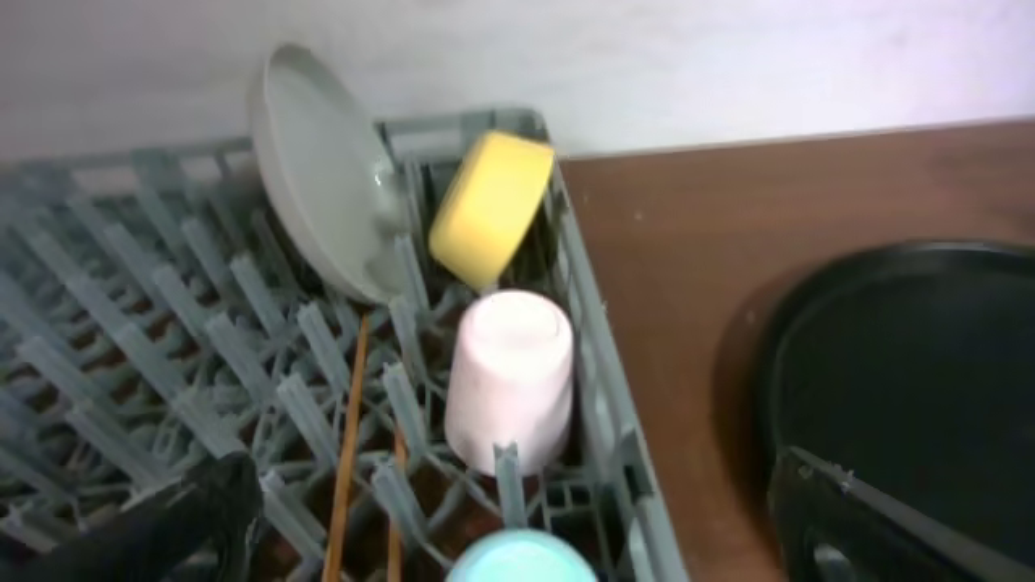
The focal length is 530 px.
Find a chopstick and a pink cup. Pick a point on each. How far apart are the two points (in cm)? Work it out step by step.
Chopstick: pixel (340, 531), depth ≈ 27.8 cm
Pink cup: pixel (508, 401), depth ≈ 25.7 cm
Difference across the image ≈ 11.6 cm
Depth difference = 27.8 − 25.7 = 2.1 cm
Distance = √(difference across the image² + depth difference²) = √(11.6² + 2.1²) = 11.8 cm
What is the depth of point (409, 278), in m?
0.363
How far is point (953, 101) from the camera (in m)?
0.568
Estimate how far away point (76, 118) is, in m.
0.522
